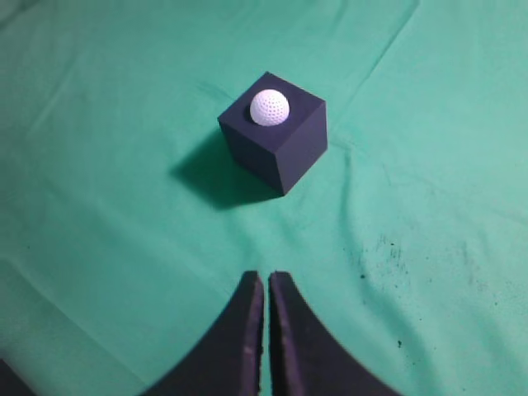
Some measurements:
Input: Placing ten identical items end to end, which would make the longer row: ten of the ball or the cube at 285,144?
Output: the cube
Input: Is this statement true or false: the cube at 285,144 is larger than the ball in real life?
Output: true
